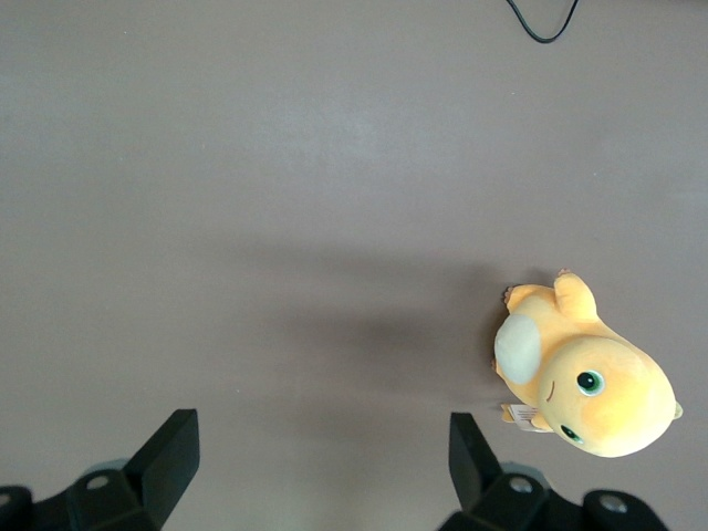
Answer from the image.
**What's the range from the camera to the surface at (189, 77) in inches? Round it.**
Approximately 21 in.

**Looking at this photo, what's the depth of the surface at (551, 196) in inches? Round it.**
Approximately 22 in.

**If you measured straight from the surface at (176, 456) to the surface at (388, 511) with a ruler, what would you get in inches? Round it.**
Approximately 25 in.

**Checking: how far is the surface at (467, 145) from my camera right now in inches? Round it.**
Approximately 22 in.

